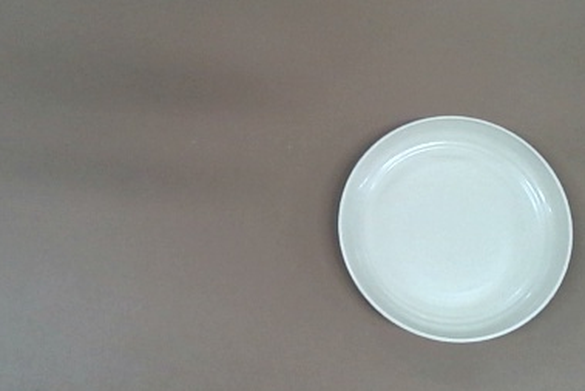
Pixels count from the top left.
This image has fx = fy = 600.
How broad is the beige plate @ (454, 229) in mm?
My estimate is 201 mm.

